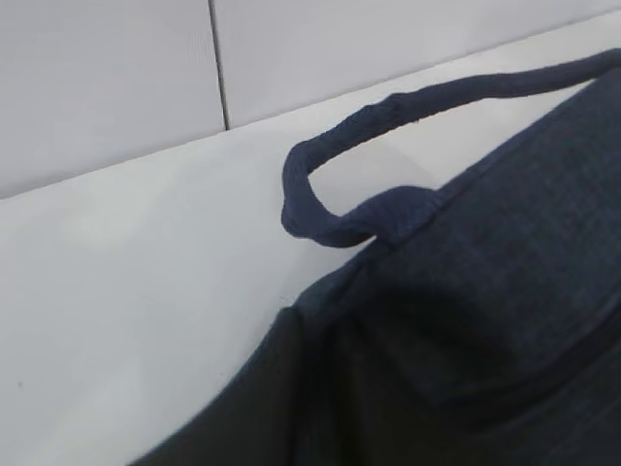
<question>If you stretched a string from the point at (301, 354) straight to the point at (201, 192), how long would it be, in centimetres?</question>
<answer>26.6</answer>
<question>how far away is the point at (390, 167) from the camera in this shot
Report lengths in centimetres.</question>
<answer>38.3</answer>
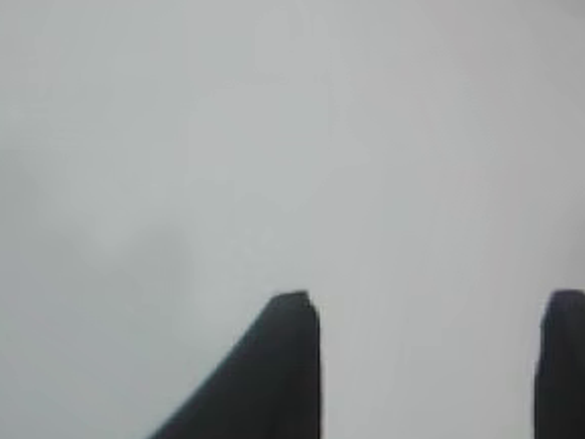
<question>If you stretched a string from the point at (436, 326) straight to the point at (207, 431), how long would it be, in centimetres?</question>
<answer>30.2</answer>
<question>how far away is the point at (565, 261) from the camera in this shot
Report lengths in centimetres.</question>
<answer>39.0</answer>
